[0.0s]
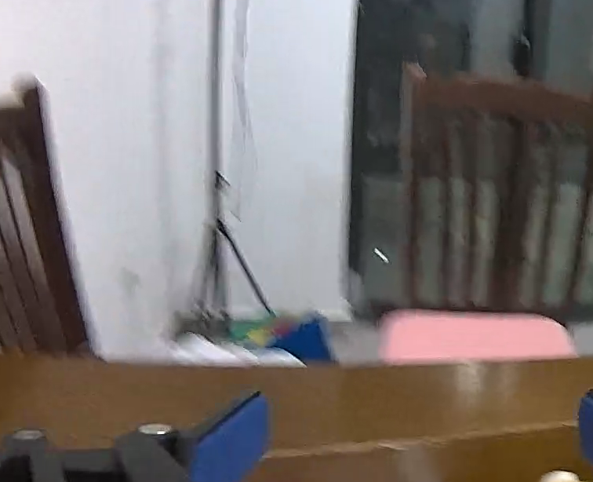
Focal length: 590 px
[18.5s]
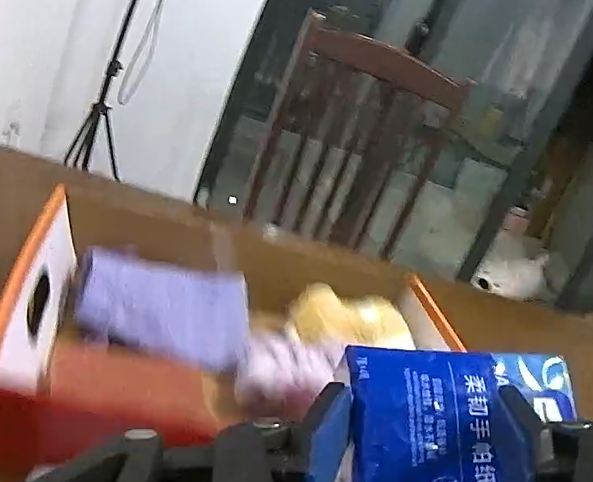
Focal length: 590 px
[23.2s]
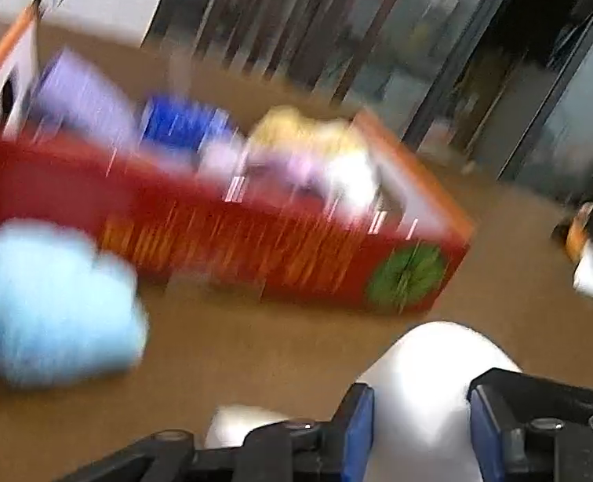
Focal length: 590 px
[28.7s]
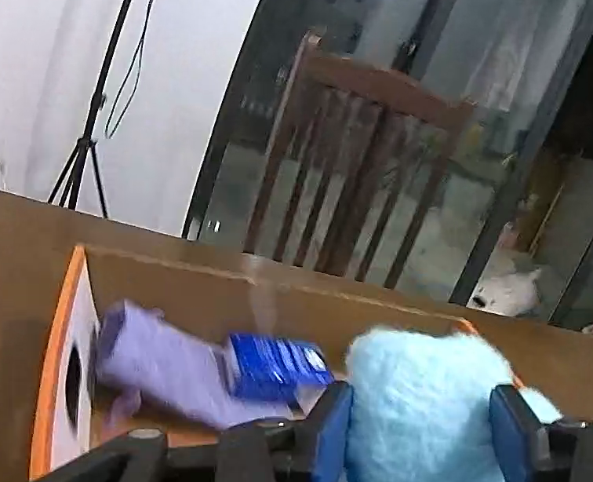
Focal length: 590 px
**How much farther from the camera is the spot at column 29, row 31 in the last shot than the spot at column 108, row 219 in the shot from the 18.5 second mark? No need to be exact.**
0.9 m

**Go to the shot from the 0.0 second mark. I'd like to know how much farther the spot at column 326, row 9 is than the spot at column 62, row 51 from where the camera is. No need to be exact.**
0.6 m

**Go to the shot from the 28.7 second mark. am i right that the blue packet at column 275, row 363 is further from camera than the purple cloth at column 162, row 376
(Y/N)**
Y

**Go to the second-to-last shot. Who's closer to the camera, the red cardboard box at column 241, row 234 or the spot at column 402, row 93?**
The red cardboard box at column 241, row 234

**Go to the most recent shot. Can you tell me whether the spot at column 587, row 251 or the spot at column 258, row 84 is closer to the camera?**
The spot at column 258, row 84

